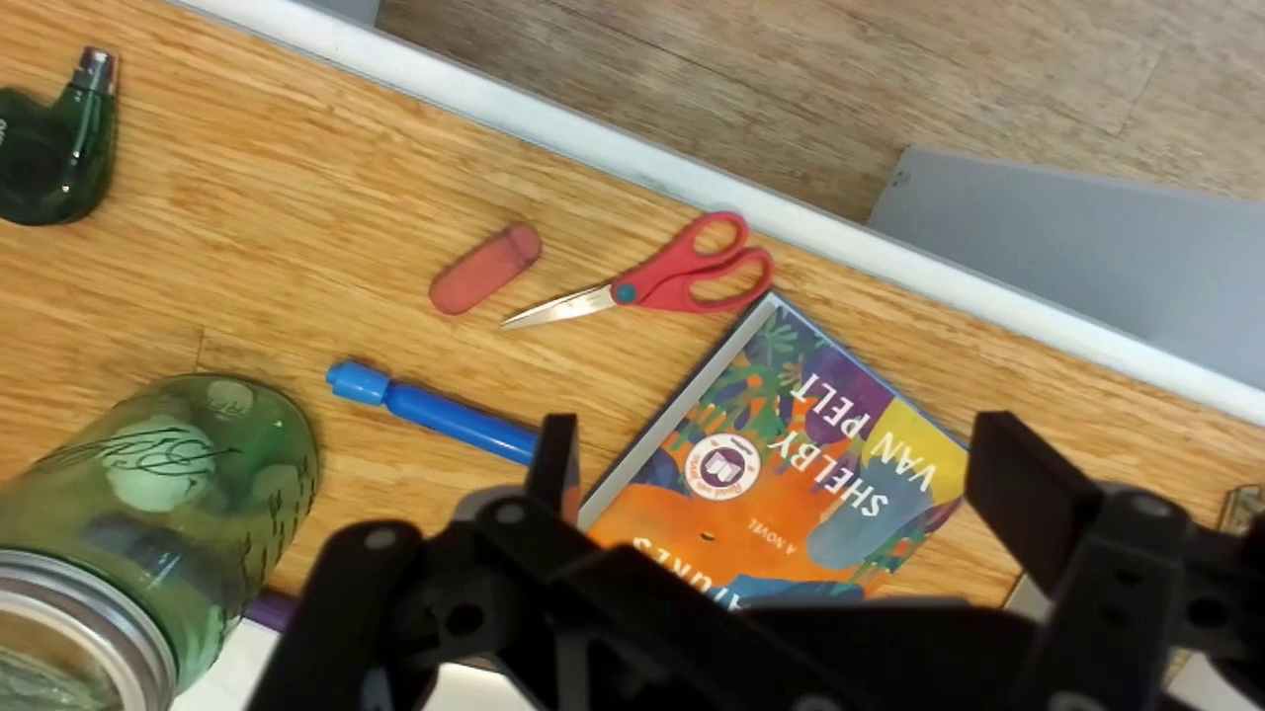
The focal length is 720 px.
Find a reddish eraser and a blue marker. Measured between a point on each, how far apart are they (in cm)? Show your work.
Reddish eraser: at (498, 260), depth ≈ 33.8 cm
Blue marker: at (358, 381), depth ≈ 35.2 cm
Offset across the image ≈ 9.1 cm
Depth offset = 35.2 − 33.8 = 1.4 cm
Total distance = √(offset across the image² + depth offset²) = √(9.1² + 1.4²) = 9.2 cm
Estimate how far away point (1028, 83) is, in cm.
107.5
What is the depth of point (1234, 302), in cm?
50.7
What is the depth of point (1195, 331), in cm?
52.1
